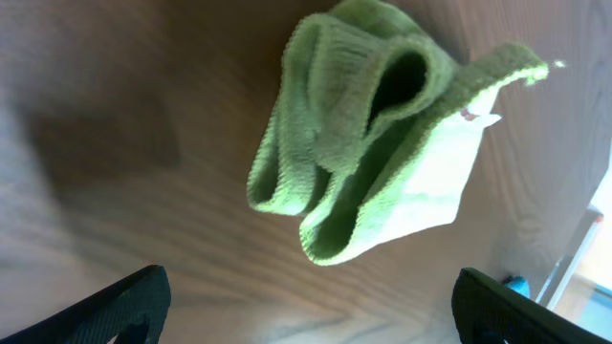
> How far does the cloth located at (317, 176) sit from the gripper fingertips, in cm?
5.5
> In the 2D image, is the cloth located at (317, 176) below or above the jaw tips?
above
